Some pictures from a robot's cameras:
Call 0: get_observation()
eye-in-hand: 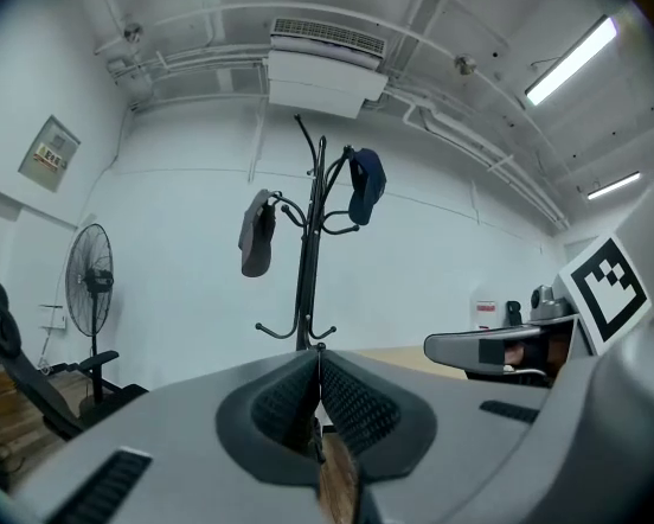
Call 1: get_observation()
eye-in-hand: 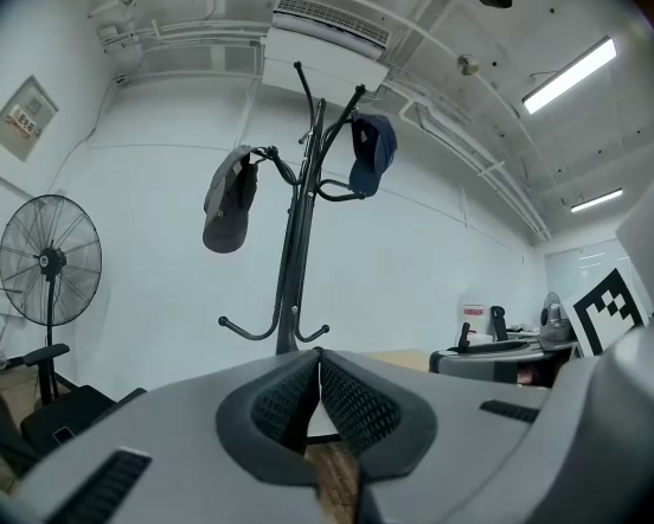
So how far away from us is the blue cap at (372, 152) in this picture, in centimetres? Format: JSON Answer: {"estimate_cm": 46}
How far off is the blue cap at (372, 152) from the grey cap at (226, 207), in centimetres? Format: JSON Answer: {"estimate_cm": 44}
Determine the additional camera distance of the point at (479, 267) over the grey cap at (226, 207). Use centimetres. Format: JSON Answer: {"estimate_cm": 170}
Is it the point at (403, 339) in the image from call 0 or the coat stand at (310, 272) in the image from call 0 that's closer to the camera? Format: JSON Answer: {"estimate": "coat stand at (310, 272) in the image from call 0"}
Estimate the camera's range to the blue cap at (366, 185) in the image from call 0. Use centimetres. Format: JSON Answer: {"estimate_cm": 58}
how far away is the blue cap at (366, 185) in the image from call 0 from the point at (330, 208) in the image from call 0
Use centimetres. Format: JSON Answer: {"estimate_cm": 111}
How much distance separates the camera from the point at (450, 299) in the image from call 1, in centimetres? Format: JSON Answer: {"estimate_cm": 183}
